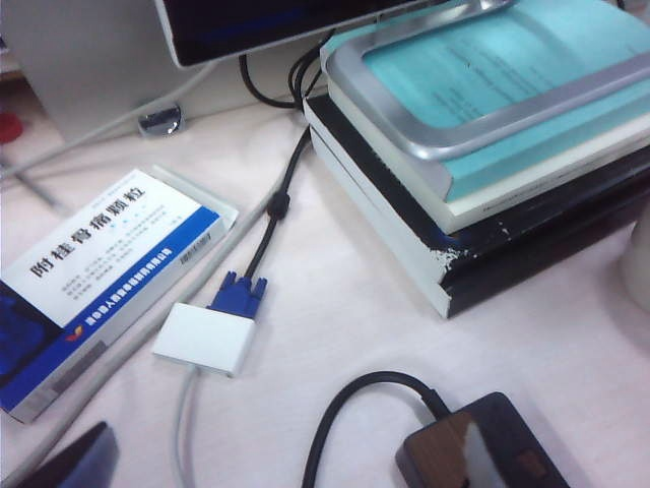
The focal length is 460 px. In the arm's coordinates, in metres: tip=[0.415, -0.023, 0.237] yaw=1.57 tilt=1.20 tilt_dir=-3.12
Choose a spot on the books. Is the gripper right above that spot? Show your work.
Books: at (477, 173)
Spot straight below the gripper: below the image
Gap right in the image ≈ 0.095 m
Gap up in the image ≈ 0.202 m
Image right, in the arm's axes = (cos(yaw), sin(yaw)) = (cos(1.57), sin(1.57)) = (0.001, 1.000)
Image up, in the arm's axes = (-sin(yaw), cos(yaw)) = (-1.000, 0.001)
Move = gap right · image right + gap up · image up = 0.095 · (0.001, 1.000) + 0.202 · (-1.000, 0.001) = (-0.202, 0.095) m
New position = tip + move = (0.415, -0.023) + (-0.202, 0.095) = (0.213, 0.072) m
Distance to move = √((-0.202)² + 0.095²) = 0.223 m
Lined up (within 0.02 m)? 0.223 ≥ 0.02, so no
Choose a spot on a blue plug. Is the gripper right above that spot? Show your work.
Blue plug: at (238, 297)
Spot straight below the gripper: below the image
Gap right in the image ≈ -0.073 m
Gap up in the image ≈ 0.154 m
Image right, in the arm's axes = (cos(yaw), sin(yaw)) = (cos(1.57), sin(1.57)) = (0.001, 1.000)
Image up, in the arm's axes = (-sin(yaw), cos(yaw)) = (-1.000, 0.001)
Move = gap right · image right + gap up · image up = -0.073 · (0.001, 1.000) + 0.154 · (-1.000, 0.001) = (-0.154, -0.073) m
New position = tip + move = (0.415, -0.023) + (-0.154, -0.073) = (0.261, -0.096) m
Distance to move = √((-0.154)² + (-0.073)²) = 0.170 m
Lined up (within 0.02 m)? 0.170 ≥ 0.02, so no
